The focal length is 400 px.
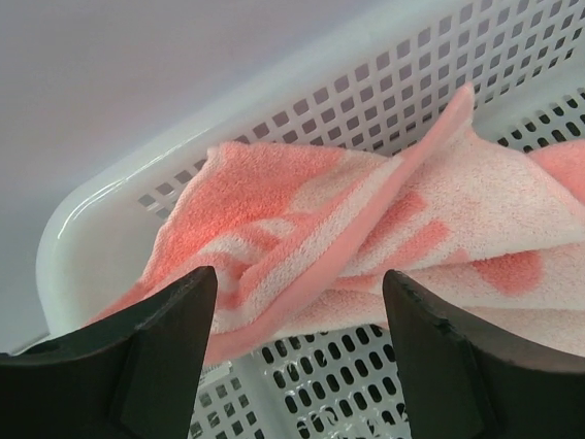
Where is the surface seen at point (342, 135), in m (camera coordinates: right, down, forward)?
(0.026, -0.044, 0.210)

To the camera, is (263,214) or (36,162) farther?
(263,214)

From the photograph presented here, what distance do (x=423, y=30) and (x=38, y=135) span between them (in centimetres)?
15.8

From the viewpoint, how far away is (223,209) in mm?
197

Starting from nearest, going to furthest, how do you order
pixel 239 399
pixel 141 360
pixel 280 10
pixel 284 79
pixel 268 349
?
pixel 141 360 → pixel 280 10 → pixel 284 79 → pixel 239 399 → pixel 268 349

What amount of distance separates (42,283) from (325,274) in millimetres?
122

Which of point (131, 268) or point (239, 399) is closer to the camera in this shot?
point (131, 268)

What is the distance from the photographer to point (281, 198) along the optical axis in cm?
20.9

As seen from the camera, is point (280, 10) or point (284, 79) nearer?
point (280, 10)

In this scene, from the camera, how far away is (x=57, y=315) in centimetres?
16.8

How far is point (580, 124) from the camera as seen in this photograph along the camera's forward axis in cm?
23.8

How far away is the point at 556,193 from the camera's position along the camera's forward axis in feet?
0.610

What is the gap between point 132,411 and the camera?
0.263 feet

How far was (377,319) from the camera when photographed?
216mm

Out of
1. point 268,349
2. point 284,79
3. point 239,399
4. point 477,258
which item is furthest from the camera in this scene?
point 268,349

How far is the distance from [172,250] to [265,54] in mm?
102

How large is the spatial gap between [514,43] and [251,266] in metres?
0.176

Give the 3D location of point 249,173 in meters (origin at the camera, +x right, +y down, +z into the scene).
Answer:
(-0.020, -0.021, 0.184)

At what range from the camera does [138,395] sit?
8.3cm

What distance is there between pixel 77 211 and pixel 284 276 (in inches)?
3.73

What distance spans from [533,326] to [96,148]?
0.234m

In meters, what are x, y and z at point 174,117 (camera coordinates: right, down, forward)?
(-0.049, -0.042, 0.170)

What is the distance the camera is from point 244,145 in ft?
0.580
